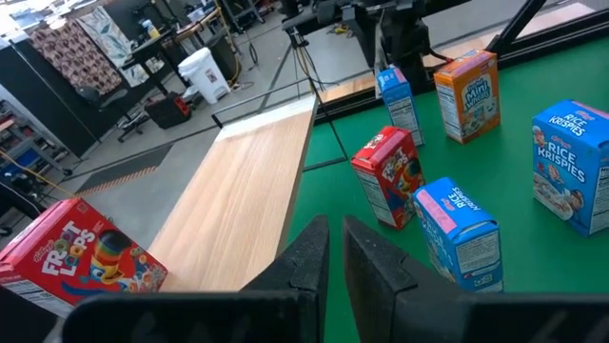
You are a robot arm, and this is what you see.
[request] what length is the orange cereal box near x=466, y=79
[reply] around 127 millimeters
